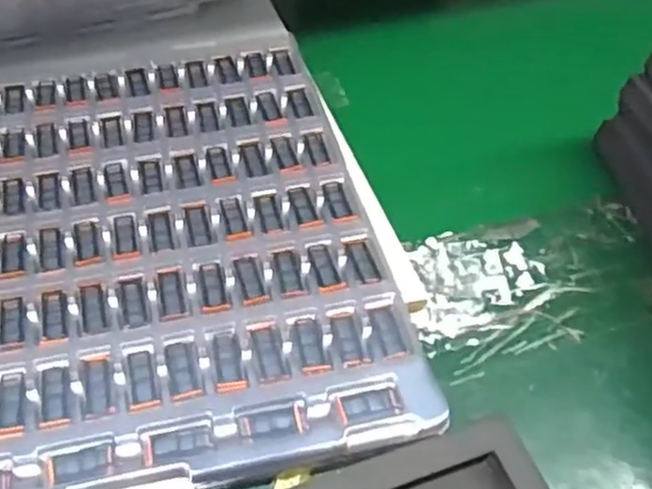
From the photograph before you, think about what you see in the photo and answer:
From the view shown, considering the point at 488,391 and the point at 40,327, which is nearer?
the point at 40,327

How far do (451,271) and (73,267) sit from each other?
29.1cm

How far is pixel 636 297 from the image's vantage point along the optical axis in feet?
1.832

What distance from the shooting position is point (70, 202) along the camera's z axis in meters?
0.500

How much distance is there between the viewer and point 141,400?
0.423m

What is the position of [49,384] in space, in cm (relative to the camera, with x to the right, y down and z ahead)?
(-17.7, 8.9, 41.7)

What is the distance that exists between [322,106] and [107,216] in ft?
0.698

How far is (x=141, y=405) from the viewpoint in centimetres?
42.0

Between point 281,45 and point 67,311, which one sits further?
point 281,45

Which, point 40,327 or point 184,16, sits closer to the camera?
point 40,327

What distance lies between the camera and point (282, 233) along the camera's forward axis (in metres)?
0.506

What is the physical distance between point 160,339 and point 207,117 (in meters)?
0.214

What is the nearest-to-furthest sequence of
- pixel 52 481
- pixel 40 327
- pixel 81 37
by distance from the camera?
pixel 52 481, pixel 40 327, pixel 81 37

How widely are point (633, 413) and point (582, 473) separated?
0.214ft

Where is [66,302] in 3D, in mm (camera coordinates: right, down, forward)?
(-181, 40, 450)

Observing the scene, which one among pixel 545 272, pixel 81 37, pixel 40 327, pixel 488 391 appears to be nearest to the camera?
pixel 40 327

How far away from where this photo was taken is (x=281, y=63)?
0.615 meters

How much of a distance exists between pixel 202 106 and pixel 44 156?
0.142m

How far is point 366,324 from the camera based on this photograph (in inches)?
18.44

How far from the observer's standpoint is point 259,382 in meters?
0.438

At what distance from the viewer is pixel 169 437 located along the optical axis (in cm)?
41.1

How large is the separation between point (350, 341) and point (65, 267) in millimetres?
208

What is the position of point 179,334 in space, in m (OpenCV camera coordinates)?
(-0.100, 0.060, 0.447)
